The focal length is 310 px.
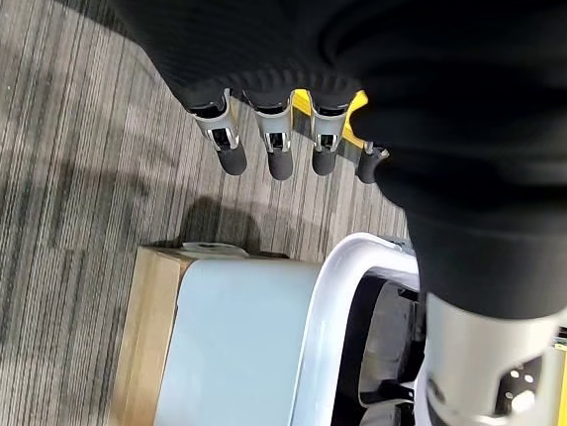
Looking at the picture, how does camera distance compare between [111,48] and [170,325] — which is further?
[111,48]

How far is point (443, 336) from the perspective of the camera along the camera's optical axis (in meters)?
0.065

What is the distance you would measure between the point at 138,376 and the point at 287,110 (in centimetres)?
54.6

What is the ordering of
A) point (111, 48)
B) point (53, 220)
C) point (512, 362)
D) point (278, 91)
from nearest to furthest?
1. point (512, 362)
2. point (278, 91)
3. point (53, 220)
4. point (111, 48)

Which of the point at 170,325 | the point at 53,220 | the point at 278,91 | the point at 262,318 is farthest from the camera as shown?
the point at 53,220

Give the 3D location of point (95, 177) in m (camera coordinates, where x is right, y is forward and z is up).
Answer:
(-0.328, 0.569, 0.060)

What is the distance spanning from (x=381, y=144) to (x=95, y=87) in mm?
641

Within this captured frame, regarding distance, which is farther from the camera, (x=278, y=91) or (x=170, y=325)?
(x=170, y=325)

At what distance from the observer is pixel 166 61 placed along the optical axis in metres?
0.085

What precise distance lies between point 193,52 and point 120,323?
2.109 feet

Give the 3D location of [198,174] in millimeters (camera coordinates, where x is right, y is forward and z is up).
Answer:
(-185, 699, 82)

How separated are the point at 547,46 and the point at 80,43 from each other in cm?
68.5

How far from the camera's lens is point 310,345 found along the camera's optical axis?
0.635 ft

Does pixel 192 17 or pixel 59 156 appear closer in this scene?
pixel 192 17

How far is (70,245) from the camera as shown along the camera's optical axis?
0.545 m

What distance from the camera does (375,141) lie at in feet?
0.216

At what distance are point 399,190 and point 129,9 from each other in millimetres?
66

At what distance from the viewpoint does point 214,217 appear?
726 mm

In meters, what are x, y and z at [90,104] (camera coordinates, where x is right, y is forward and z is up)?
(-0.328, 0.565, 0.183)

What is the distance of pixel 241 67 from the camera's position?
0.269 feet

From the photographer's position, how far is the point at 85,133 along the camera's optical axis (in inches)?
22.07

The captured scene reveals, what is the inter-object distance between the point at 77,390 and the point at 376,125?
708 mm

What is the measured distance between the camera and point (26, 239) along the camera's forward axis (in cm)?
50.8
